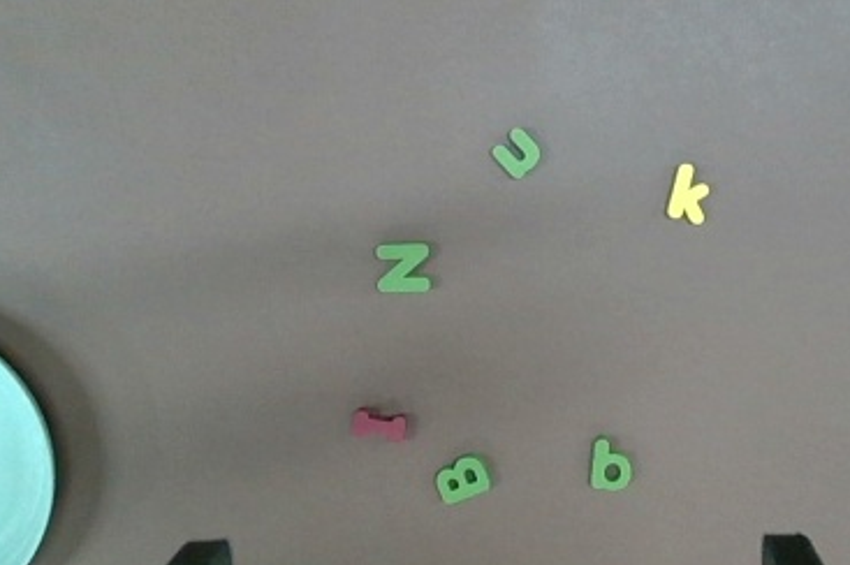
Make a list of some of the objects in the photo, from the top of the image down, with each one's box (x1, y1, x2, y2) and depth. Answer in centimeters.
green letter: [491, 127, 542, 181]; 53.5 cm
green letter: [375, 243, 433, 294]; 54.2 cm
green letter: [591, 438, 632, 491]; 56.1 cm
green letter: [435, 454, 493, 505]; 55.5 cm

